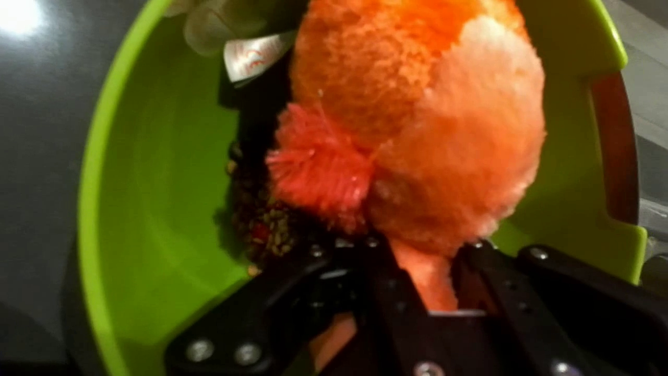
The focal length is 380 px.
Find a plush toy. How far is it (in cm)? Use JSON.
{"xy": [459, 141], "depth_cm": 11.0}
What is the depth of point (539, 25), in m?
0.151
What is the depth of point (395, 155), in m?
0.115
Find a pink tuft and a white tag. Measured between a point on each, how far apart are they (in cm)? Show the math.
Pink tuft: at (324, 167), depth ≈ 12.0 cm
White tag: at (255, 56), depth ≈ 13.8 cm
Offset in the image plane ≈ 4.8 cm
Depth offset = 13.8 - 12.0 = 1.8 cm
Distance = √(offset in the image plane² + depth offset²) = √(4.8² + 1.8²) = 5.1 cm
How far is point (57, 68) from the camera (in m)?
0.163
